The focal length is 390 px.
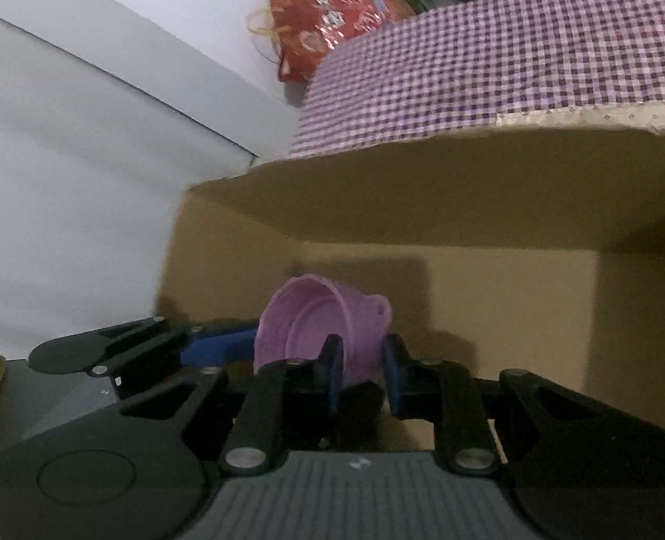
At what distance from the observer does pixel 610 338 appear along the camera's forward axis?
0.520 ft

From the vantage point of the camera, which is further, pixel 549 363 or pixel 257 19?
pixel 257 19

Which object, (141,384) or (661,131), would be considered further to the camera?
(141,384)

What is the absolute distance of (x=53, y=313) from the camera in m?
0.876

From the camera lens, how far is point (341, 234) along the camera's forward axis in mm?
268

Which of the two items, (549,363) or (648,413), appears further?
(549,363)

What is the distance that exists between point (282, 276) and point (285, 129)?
35.23 inches

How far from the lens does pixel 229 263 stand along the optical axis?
0.265 meters

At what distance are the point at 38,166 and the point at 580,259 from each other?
3.834 ft

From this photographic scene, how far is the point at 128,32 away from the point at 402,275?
909mm

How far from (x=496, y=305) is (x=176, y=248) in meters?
0.202

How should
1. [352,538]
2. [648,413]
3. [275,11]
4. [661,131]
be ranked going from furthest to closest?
[275,11] > [648,413] > [661,131] > [352,538]

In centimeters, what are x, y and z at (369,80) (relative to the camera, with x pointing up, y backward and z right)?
(18.9, -34.8, 3.5)

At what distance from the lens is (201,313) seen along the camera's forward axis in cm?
25.1

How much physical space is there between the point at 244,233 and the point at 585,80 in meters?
0.268

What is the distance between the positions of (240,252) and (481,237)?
16.4cm

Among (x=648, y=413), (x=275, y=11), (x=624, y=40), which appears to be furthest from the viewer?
(x=275, y=11)

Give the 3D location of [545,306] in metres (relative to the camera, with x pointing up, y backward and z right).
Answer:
(-0.021, -0.187, 0.116)

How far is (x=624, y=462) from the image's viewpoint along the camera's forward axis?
4.5 centimetres

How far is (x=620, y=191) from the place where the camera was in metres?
0.113

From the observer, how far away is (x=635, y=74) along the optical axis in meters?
0.170

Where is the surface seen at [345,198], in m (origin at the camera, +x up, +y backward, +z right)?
(0.038, -0.204, 0.007)

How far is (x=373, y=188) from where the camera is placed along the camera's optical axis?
0.595 feet
